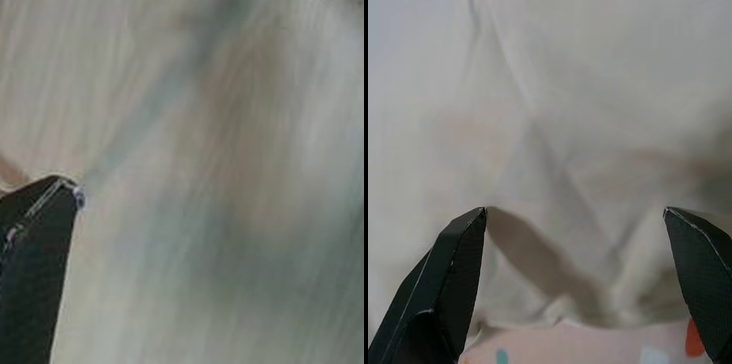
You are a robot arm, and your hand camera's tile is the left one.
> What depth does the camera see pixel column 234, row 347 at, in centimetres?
About 69.3 centimetres from the camera.
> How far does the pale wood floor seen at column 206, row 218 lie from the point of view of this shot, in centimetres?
Estimated at 69.1 centimetres.
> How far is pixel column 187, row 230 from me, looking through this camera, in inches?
I'd estimate 27.5 inches.
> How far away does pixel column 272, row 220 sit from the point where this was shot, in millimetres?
667 millimetres, roughly.
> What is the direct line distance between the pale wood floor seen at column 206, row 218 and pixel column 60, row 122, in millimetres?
183 millimetres
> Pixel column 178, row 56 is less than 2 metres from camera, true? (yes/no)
yes
